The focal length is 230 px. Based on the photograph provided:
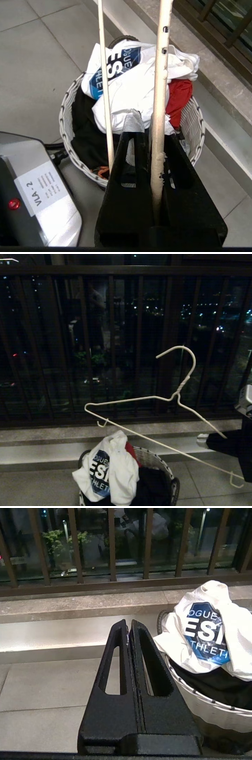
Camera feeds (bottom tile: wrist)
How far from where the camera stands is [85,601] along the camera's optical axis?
881 millimetres

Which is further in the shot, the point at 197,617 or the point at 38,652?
the point at 38,652

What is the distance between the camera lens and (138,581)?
2.947 feet

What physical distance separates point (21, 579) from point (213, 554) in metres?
0.75

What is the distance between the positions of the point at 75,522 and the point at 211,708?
0.68 metres

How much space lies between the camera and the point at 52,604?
861 millimetres

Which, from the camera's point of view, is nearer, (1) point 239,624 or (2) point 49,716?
(1) point 239,624

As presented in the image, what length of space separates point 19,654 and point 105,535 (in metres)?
0.62

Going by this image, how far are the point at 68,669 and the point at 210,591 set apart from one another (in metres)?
0.65

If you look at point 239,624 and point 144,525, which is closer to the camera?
point 239,624

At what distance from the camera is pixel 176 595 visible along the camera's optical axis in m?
0.91

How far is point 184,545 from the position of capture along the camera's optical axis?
33.25 inches

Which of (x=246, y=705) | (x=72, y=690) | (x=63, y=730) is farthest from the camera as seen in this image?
(x=72, y=690)

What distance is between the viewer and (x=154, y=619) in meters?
0.94

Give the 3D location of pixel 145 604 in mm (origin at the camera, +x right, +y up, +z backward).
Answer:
(72, 111, -871)

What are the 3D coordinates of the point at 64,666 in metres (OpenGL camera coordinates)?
(-0.276, -0.146, -0.993)

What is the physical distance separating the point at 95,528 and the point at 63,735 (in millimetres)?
726

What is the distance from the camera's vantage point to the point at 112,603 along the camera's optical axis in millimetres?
873

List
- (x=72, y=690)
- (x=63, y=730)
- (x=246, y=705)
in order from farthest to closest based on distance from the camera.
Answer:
1. (x=72, y=690)
2. (x=63, y=730)
3. (x=246, y=705)

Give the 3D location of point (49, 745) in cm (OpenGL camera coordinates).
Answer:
(-25.6, -37.5, -73.4)

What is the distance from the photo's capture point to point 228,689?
552 mm

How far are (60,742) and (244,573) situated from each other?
3.079ft

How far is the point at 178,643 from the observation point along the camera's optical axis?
567 millimetres
